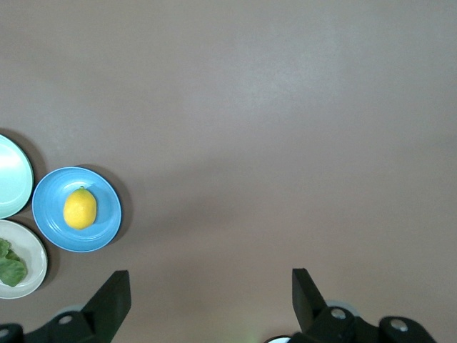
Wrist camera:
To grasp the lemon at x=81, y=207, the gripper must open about 6.6 centimeters.
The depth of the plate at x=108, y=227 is 62.1 centimeters.
